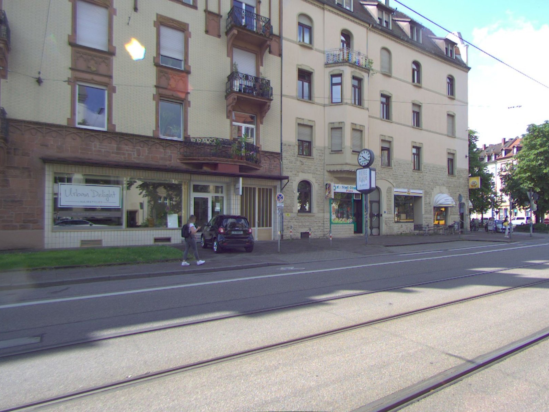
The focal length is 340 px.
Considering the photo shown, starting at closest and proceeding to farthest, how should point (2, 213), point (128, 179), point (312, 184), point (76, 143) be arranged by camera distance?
point (2, 213), point (76, 143), point (128, 179), point (312, 184)

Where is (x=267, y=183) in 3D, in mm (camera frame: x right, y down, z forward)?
(-401, -1274, 20441)

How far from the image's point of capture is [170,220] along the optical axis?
686 inches

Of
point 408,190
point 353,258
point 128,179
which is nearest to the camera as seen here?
point 353,258

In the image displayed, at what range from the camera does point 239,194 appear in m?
19.5

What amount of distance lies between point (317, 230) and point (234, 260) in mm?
10757

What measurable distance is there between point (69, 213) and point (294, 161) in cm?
1209

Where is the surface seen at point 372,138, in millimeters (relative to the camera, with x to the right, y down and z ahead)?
(7300, -4869, 24816)

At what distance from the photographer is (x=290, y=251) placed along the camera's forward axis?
14419 millimetres

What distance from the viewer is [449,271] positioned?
8.84 meters

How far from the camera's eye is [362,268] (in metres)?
9.91

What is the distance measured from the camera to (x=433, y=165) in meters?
28.7

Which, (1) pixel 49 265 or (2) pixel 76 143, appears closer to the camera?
(1) pixel 49 265

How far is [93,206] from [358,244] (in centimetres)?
1411

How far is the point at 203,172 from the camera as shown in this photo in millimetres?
18112

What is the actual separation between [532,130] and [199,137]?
4350 centimetres

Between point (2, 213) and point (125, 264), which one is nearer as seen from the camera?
point (125, 264)

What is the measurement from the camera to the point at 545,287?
6758 mm

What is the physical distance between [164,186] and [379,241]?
13.8 meters

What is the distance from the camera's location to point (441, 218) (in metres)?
29.8

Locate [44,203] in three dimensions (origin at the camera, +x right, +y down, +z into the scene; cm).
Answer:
(-948, -11, 1464)

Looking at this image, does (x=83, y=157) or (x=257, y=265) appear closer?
(x=257, y=265)

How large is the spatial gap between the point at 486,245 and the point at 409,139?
1139 centimetres
